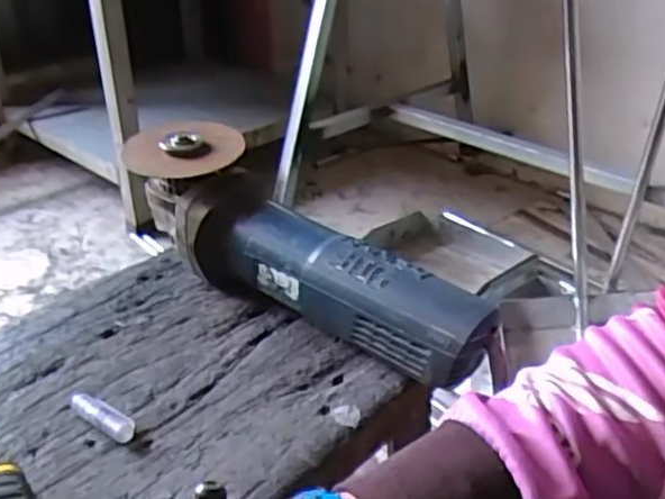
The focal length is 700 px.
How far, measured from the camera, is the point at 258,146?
1577 millimetres

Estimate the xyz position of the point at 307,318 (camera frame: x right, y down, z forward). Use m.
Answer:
(-0.017, 0.046, 0.473)

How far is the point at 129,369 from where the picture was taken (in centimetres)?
43.5

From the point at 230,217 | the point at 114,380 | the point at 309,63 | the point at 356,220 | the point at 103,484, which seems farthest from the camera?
the point at 356,220

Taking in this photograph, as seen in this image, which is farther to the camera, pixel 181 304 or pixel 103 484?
pixel 181 304

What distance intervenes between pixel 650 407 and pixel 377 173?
1.42 metres

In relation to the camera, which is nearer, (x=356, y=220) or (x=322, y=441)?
(x=322, y=441)

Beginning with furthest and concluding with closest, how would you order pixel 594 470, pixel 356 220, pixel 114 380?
pixel 356 220 > pixel 114 380 > pixel 594 470

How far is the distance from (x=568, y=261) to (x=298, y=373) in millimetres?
957

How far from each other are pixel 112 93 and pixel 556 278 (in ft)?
2.78

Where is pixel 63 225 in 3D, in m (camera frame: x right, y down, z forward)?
(-0.569, -0.051, 1.465)

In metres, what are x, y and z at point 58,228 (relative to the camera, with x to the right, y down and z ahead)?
(-0.575, -0.044, 1.455)

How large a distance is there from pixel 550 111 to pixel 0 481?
148.3cm

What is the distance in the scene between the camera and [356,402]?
411 mm

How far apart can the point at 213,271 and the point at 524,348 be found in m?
0.69

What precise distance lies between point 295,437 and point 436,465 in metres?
0.12

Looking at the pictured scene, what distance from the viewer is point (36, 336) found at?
462 millimetres

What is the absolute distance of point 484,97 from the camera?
1675 millimetres

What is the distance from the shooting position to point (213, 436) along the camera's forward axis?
0.38m

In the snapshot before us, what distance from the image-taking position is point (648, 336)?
1.052 feet

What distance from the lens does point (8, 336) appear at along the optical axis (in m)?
0.46

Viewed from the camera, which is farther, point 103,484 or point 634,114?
point 634,114

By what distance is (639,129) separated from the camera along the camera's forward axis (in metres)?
1.31
